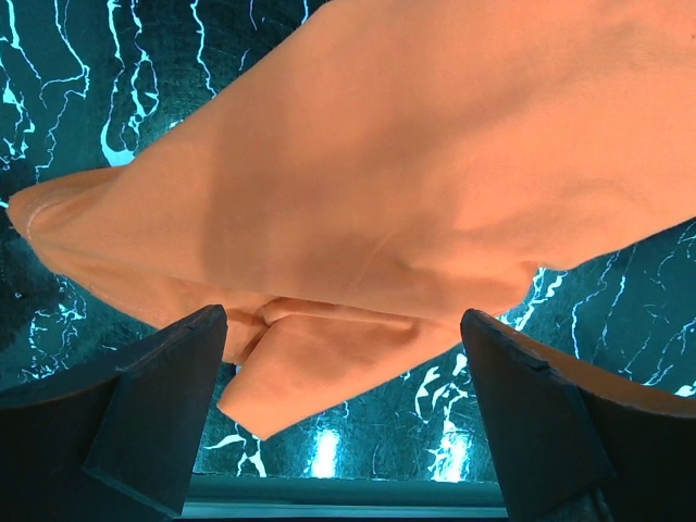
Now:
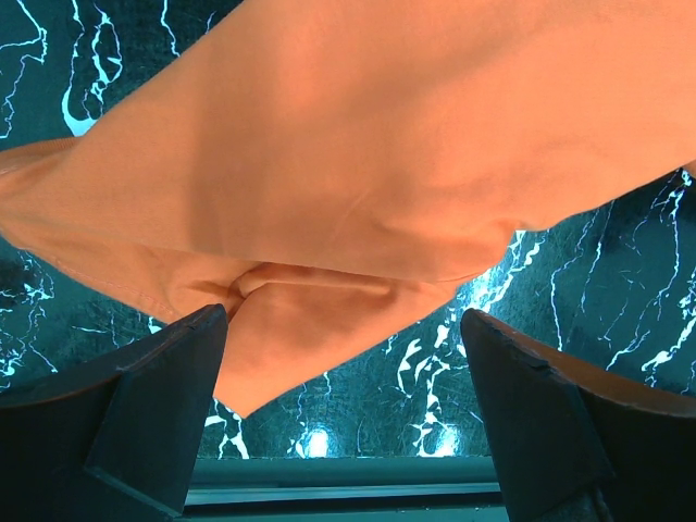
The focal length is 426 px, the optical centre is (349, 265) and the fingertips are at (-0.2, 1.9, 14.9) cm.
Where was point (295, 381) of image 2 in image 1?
[316, 408]
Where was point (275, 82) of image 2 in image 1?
[307, 125]
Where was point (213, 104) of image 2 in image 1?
[247, 146]
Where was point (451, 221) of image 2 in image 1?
[475, 261]
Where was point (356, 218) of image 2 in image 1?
[381, 258]
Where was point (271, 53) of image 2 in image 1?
[303, 97]
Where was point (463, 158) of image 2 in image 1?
[490, 200]
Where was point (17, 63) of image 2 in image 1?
[61, 98]
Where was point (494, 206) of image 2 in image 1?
[518, 246]
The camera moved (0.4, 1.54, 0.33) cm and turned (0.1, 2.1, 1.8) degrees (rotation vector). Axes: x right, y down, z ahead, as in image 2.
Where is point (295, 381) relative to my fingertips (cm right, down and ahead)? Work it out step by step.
Match in image 1: (316, 408)
Lens distortion: small
With the camera's turn undone = (316, 408) rotated by (-0.1, -2.1, -1.8) degrees = (305, 411)
Disparity in y = 411 - 381 = 30 px
Pixels from centre = 411 - 265 = 146 px
Depth = (focal length * move down - pixels from centre * move ahead) / disparity = (426 * 1.54 - 146 * 0.33) / 30 = (656.04 - 48.18) / 30 = 607.86 / 30 = 20.3 cm
Right of the camera = (x - centre x) * depth / focal length = (295 - 349) * 20.3 / 426 = -2.6 cm
Down from the camera = (y - centre y) * depth / focal length = (381 - 265) * 20.3 / 426 = 5.5 cm
From the fingertips = (right, down, depth) - fingertips = (-2.6, 5.5, 20.3) - (-0.2, 1.9, 14.9) = (-2.4, 3.6, 5.4) cm
Between the fingers? no
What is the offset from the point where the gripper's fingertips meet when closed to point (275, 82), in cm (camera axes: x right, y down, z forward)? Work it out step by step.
Match in image 1: (307, 125)
Lens distortion: small
With the camera's turn undone = (307, 125) rotated by (-0.1, -2.1, -1.8) degrees = (287, 127)
Disparity in y = 127 - 82 = 45 px
Pixels from centre = 127 - 265 = -138 px
Depth = (focal length * move down - pixels from centre * move ahead) / disparity = (426 * 1.54 - (-138) * 0.33) / 45 = (656.04 - (-45.54)) / 45 = 701.58 / 45 = 15.6 cm
Right of the camera = (x - centre x) * depth / focal length = (275 - 349) * 15.6 / 426 = -2.7 cm
Down from the camera = (y - centre y) * depth / focal length = (82 - 265) * 15.6 / 426 = -6.7 cm
From the fingertips = (right, down, depth) - fingertips = (-2.7, -6.7, 15.6) - (-0.2, 1.9, 14.9) = (-2.5, -8.6, 0.7) cm
Between the fingers? no
